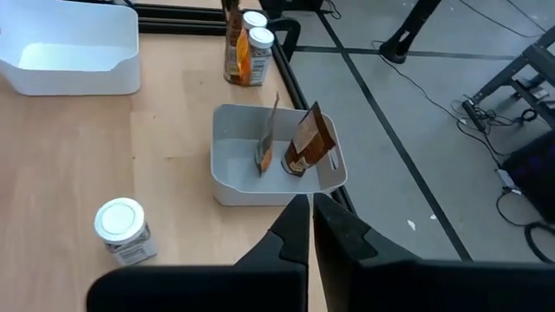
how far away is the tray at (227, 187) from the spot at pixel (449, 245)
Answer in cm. 154.4 centimeters
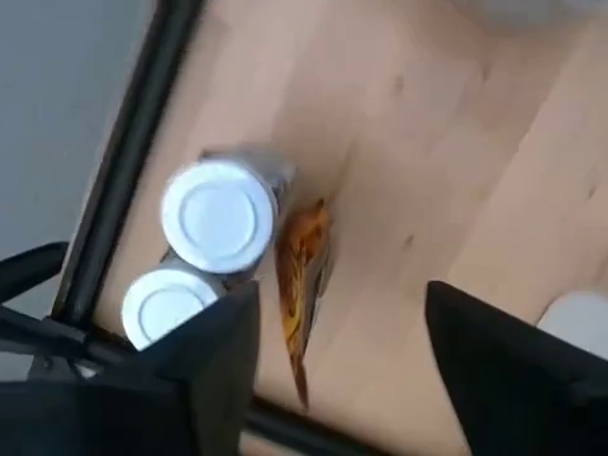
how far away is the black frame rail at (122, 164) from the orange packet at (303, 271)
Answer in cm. 13.8 centimeters
